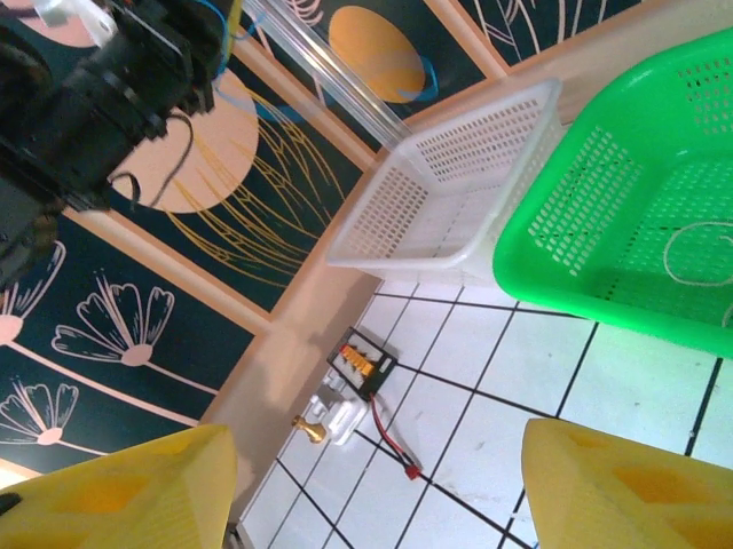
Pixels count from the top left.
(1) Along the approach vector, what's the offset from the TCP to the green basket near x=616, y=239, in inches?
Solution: The green basket near x=616, y=239: 13.2 in.
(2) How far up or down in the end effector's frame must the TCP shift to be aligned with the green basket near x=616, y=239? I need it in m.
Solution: Shift 0.086 m down.
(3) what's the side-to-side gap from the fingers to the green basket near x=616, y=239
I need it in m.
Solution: It's 0.237 m right.
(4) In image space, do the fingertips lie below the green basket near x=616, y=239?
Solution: Yes.
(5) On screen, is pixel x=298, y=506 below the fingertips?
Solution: Yes.
